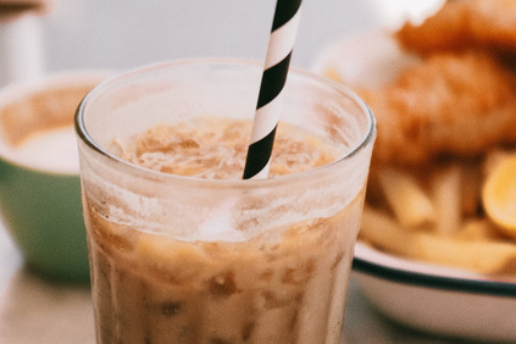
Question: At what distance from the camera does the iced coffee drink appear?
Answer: It's about 45.4 cm away.

